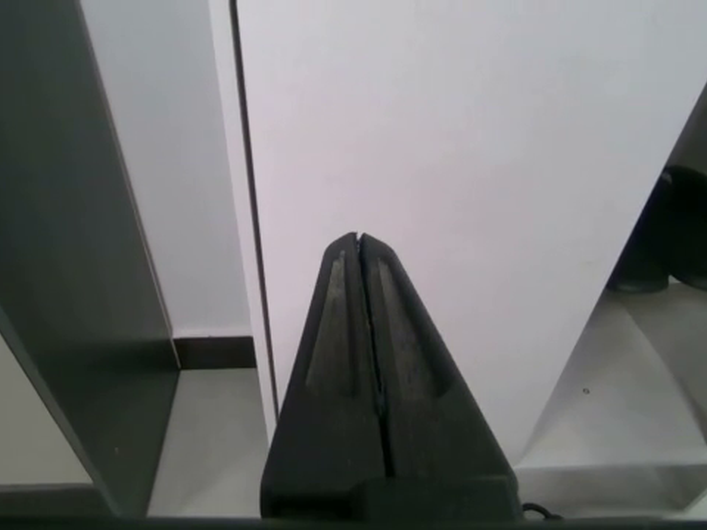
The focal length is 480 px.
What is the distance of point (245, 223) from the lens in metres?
0.28

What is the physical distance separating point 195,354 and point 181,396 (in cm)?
6.4

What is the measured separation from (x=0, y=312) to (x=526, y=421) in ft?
1.41

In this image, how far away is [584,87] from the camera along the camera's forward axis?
0.25 m

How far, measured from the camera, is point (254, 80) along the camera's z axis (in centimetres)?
22.6

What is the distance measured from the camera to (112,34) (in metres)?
0.45

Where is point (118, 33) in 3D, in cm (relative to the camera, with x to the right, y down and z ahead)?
(-22.2, -21.9, 44.8)

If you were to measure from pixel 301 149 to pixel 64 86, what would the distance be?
0.913 feet

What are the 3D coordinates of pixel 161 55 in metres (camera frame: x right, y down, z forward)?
(-0.186, -0.203, 0.462)

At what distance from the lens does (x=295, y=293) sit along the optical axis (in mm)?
316

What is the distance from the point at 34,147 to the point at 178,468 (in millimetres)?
449

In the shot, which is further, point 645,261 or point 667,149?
point 645,261

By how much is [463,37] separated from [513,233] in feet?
0.41

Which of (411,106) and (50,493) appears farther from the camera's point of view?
(50,493)

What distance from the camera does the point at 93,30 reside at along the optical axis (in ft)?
1.44

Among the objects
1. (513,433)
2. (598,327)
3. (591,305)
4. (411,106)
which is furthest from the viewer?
(598,327)

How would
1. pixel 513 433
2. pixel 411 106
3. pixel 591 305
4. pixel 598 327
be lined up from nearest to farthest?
pixel 411 106, pixel 591 305, pixel 513 433, pixel 598 327

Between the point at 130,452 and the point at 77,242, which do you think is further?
the point at 130,452

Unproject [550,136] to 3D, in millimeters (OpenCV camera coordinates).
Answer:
(102, -67, 264)

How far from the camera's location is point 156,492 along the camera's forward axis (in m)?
0.60

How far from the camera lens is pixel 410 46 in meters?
0.23

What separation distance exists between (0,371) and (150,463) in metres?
0.31

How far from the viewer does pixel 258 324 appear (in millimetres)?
331
